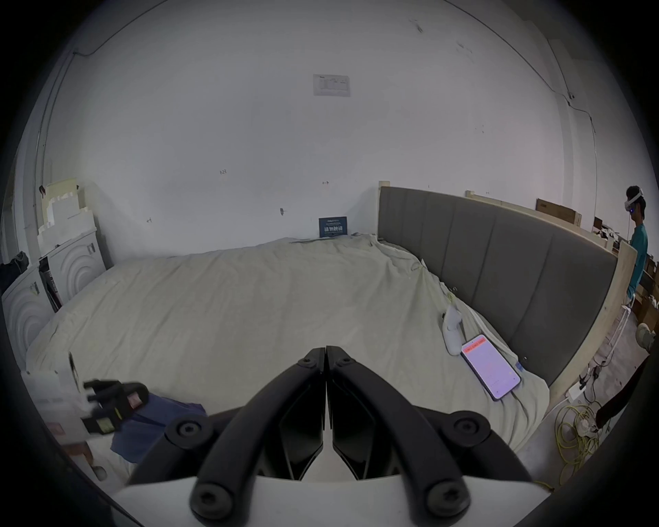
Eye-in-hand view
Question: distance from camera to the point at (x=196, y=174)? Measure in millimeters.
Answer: 930mm.

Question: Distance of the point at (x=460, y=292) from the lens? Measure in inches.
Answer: 19.5in.

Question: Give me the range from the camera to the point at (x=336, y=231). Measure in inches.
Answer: 48.8in.

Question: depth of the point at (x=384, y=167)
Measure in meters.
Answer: 1.125m.

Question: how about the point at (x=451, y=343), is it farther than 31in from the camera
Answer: No.

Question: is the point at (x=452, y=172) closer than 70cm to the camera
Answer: No.

